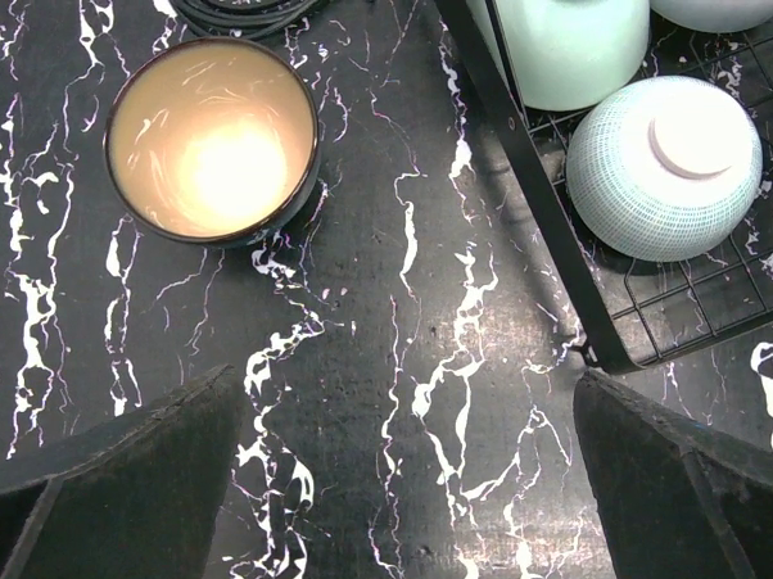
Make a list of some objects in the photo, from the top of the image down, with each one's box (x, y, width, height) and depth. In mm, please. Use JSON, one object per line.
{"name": "beige bowl", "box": [105, 37, 213, 208], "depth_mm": 310}
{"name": "white textured bowl", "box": [566, 77, 197, 185], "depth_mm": 288}

